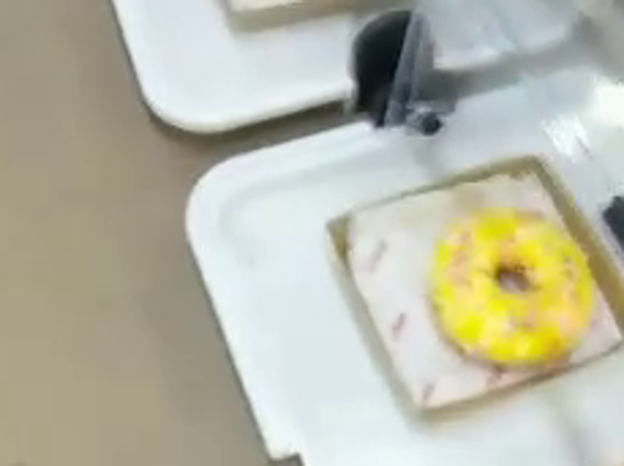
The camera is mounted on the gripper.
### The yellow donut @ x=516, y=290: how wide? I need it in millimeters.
about 93 millimeters

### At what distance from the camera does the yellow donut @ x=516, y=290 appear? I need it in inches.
about 21.1 inches

